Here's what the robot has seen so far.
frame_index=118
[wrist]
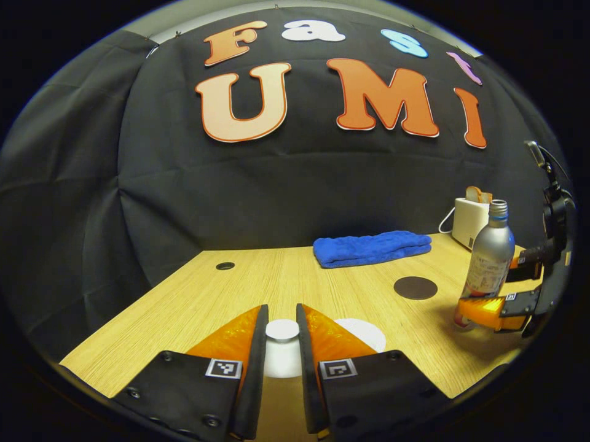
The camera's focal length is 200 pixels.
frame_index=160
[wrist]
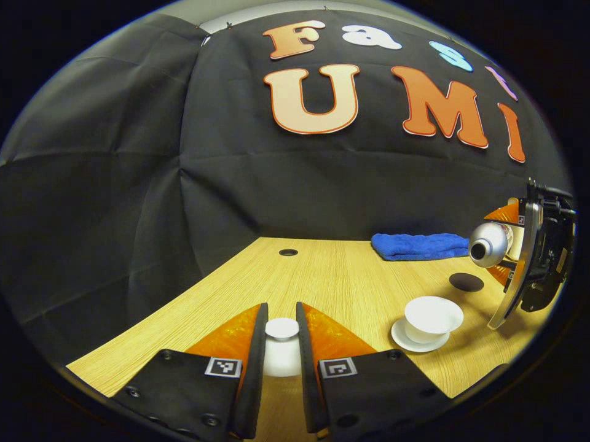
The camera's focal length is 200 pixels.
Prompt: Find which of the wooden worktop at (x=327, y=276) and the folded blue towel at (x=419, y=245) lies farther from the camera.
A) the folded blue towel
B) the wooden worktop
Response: A

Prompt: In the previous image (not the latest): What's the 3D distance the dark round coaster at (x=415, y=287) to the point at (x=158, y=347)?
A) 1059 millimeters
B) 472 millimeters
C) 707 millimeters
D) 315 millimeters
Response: B

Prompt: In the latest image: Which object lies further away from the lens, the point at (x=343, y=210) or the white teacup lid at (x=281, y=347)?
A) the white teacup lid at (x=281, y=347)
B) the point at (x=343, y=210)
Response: B

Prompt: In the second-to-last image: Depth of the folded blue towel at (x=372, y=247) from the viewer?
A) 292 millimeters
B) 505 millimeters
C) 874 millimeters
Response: B

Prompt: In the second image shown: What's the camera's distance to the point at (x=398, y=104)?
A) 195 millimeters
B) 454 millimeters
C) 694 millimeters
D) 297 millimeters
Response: B

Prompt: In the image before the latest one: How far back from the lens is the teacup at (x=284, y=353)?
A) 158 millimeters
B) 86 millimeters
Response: B

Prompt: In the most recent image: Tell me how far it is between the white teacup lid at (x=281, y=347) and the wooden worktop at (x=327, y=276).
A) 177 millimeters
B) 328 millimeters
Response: B

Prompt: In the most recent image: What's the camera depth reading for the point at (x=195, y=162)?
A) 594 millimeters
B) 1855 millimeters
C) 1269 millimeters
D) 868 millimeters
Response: A

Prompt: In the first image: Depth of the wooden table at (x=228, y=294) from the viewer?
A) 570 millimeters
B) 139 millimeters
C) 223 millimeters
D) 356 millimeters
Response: D

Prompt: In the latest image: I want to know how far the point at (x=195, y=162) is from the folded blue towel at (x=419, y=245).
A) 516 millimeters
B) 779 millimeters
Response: B

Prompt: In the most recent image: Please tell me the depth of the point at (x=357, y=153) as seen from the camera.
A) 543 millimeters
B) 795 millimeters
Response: A

